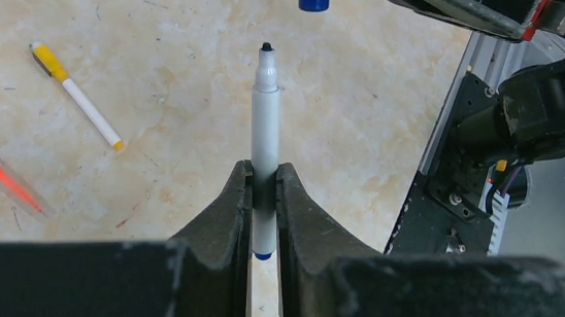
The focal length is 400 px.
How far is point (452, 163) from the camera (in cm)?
46.4
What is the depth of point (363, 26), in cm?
49.9
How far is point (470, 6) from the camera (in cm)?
11.9
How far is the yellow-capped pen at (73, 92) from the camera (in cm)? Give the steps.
Actual span ≈ 11.1 cm
Edges: (33, 43), (118, 149)
Span in pixels = √((118 - 33)² + (149 - 43)²) = 136 px
Depth = focal length · actual span / span in pixels = 400 · 11.1 / 136 = 32.6 cm
